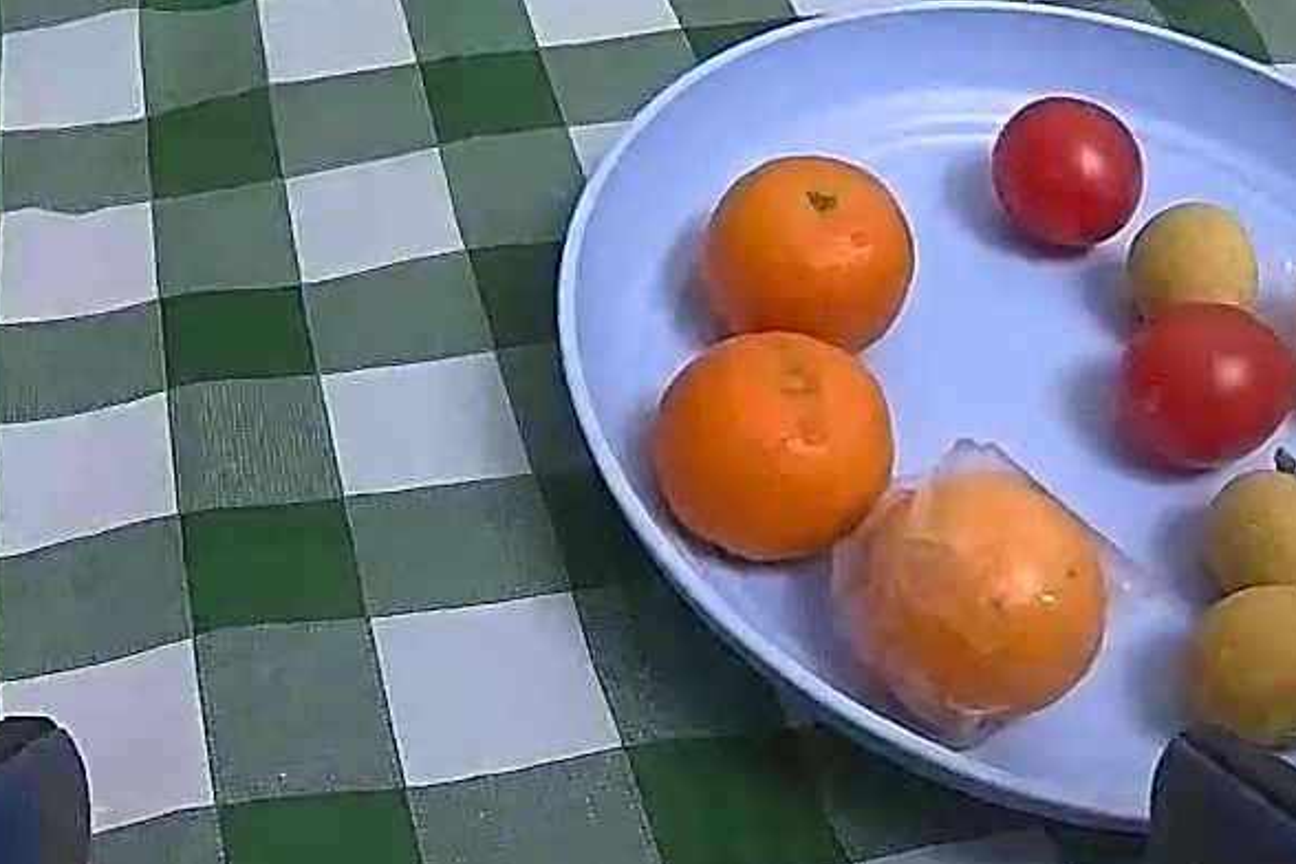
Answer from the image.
How far from the red fruit seen at x=1061, y=157 is the orange seen at x=765, y=435?
Answer: 4.1in
Does the orange seen at x=765, y=435 measure less than 0.76in from side to side? Answer yes or no.
Answer: no
Which is nearer to us in this shot, the light blue plate seen at x=1010, y=336 or the orange seen at x=765, y=435?
Answer: the orange
